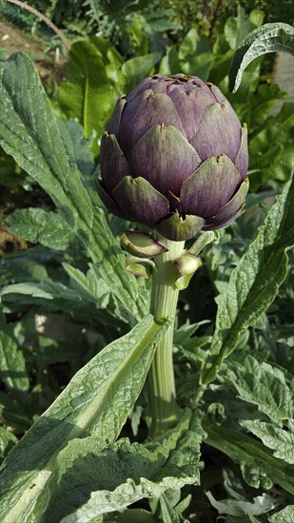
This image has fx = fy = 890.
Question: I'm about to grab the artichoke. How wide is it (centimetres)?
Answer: approx. 8.4 centimetres

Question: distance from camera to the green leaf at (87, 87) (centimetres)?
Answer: approx. 99.1 centimetres

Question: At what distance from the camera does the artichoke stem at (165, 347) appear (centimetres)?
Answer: approx. 62.8 centimetres

